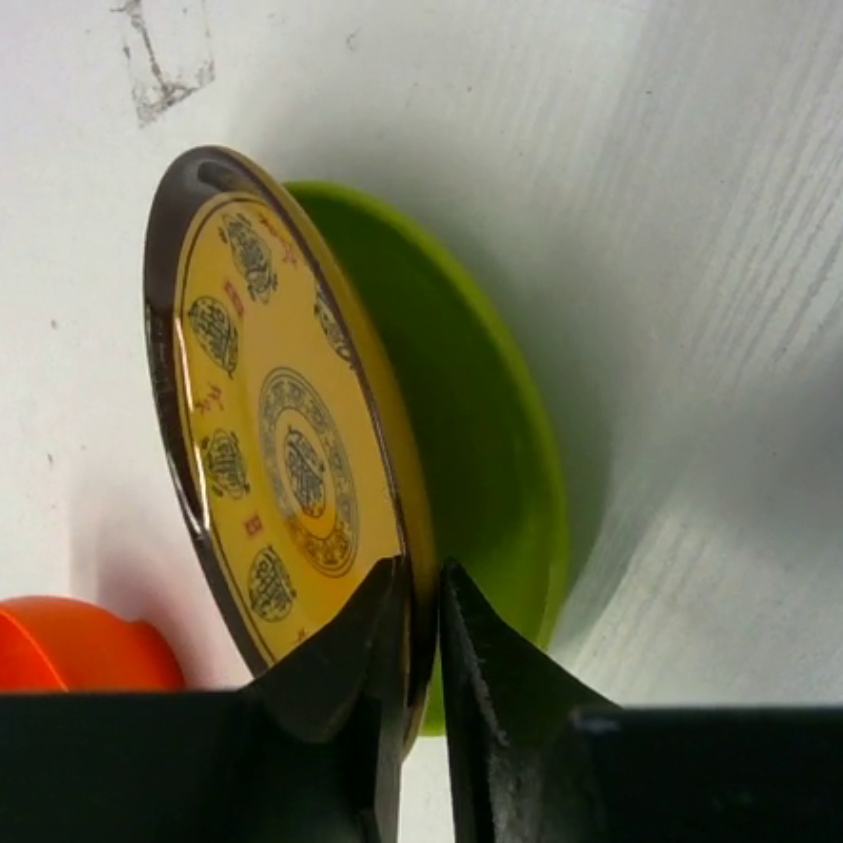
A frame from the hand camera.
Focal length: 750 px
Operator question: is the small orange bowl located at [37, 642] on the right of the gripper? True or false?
False.

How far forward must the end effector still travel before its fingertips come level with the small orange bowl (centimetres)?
4.7

